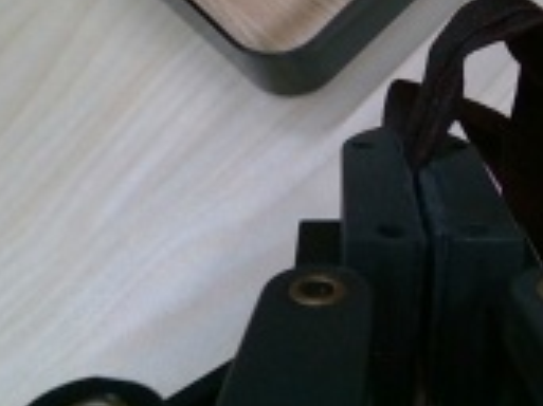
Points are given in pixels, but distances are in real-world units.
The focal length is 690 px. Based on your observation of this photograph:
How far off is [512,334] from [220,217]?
0.163 meters

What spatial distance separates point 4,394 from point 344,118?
13.9 centimetres

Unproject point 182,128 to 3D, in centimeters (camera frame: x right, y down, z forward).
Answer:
(-3.0, -2.6, 24.3)

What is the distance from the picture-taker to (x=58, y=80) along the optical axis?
259mm

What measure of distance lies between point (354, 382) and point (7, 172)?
21.5 cm

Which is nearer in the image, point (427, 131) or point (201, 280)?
point (427, 131)

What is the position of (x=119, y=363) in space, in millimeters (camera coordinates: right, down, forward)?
(-47, 50, 223)

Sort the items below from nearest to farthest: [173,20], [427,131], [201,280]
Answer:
[427,131]
[201,280]
[173,20]

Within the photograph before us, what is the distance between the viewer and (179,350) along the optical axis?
220 millimetres

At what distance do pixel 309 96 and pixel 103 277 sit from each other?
0.091 meters

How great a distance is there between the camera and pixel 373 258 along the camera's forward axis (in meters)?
0.084

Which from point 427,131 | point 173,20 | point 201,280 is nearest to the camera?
point 427,131

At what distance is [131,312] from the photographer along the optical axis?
0.746ft

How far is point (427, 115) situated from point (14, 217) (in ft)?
0.599

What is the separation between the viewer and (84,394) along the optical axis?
0.219 ft

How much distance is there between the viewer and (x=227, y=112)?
9.49 inches

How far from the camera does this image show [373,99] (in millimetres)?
231

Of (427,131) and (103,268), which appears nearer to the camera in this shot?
(427,131)

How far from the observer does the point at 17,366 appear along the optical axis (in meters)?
0.230

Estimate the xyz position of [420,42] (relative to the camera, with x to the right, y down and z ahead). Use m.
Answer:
(0.052, -0.055, 0.233)

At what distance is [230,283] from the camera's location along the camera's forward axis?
223 mm

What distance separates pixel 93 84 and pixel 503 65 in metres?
0.145

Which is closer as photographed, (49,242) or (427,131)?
(427,131)
